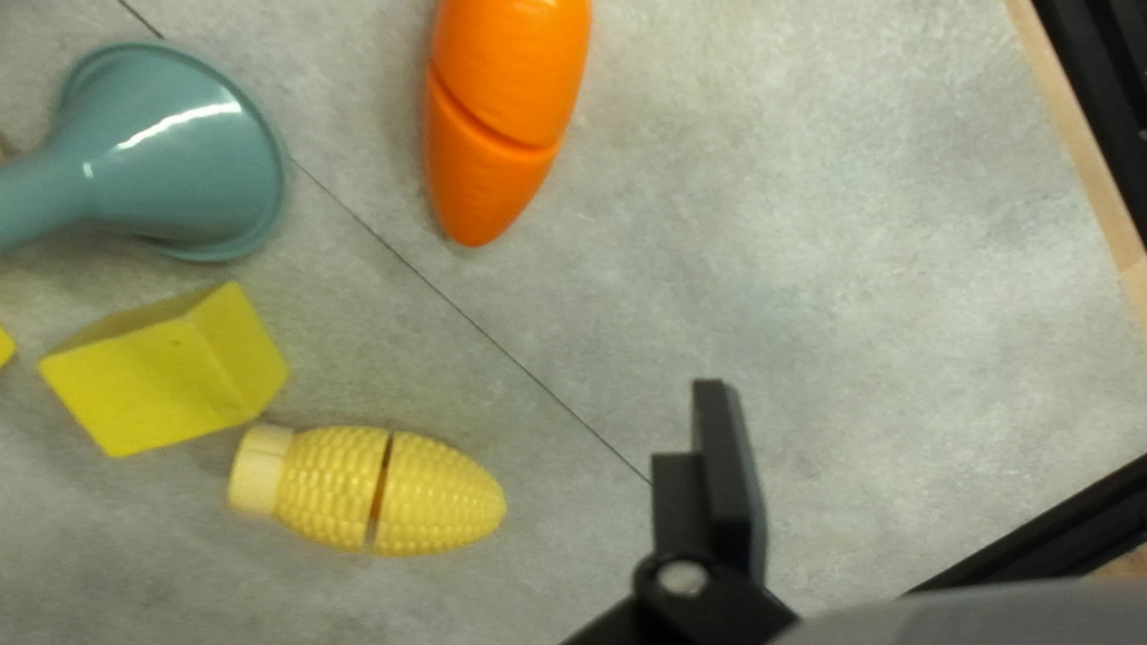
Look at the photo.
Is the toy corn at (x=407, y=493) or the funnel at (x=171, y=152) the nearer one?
the funnel
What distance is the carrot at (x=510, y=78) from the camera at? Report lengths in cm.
18.9 centimetres
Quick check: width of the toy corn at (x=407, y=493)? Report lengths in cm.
3.5 centimetres
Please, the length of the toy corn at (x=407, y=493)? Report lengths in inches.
3.0 inches
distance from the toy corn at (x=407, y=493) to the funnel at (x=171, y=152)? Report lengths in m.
0.105 metres
